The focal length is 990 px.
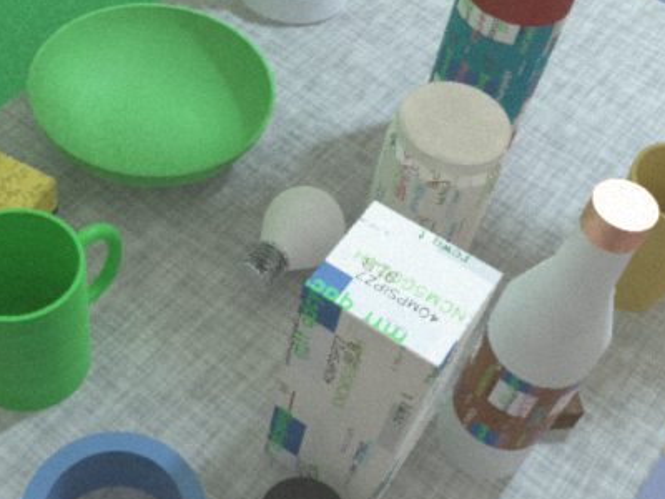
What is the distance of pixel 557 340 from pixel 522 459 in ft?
0.446

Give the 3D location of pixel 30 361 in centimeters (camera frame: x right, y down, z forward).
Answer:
(-17.2, 6.4, 55.4)

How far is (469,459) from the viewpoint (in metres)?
0.612

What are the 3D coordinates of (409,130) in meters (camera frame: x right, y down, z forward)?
(0.048, -0.074, 0.621)

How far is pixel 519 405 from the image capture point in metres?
0.551

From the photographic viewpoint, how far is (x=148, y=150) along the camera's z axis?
0.737 metres

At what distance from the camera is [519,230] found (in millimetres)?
753

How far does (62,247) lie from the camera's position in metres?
0.578

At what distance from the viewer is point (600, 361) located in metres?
0.692

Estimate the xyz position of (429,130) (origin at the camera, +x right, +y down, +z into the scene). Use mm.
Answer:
(60, -74, 624)

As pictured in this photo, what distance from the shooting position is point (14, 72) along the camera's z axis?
1.137 meters

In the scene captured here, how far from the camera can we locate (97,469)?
555 millimetres

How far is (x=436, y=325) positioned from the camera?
46.7cm
